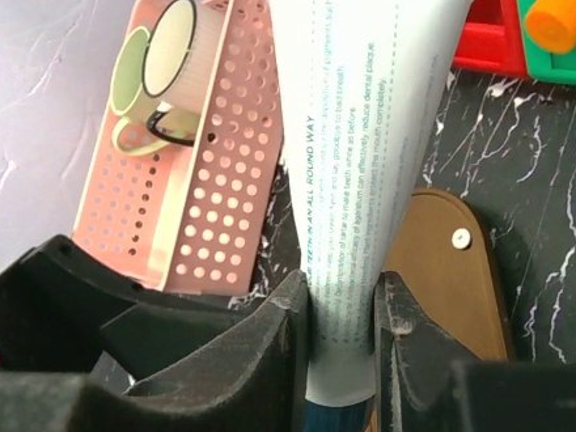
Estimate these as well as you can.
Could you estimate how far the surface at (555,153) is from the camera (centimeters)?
around 29.8 centimeters

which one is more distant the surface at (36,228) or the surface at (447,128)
the surface at (36,228)

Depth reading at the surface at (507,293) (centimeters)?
around 30.3 centimeters

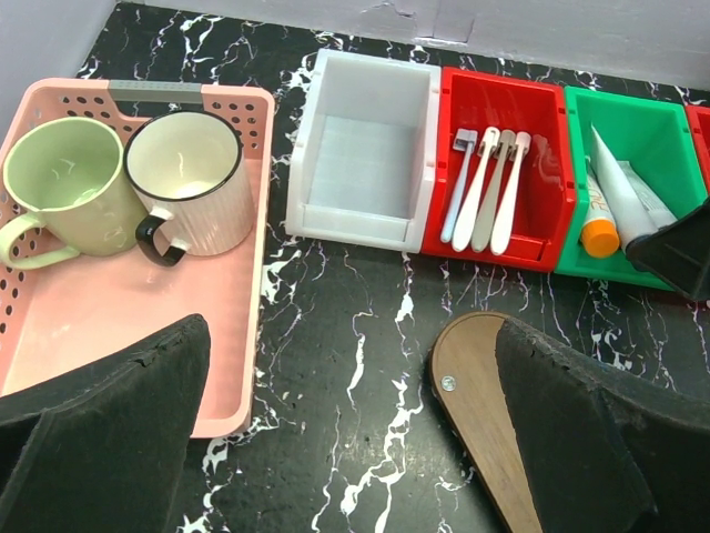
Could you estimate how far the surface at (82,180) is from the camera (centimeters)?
around 41.3 centimeters

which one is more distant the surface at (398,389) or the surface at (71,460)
the surface at (398,389)

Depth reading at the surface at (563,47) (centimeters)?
around 58.9 centimeters

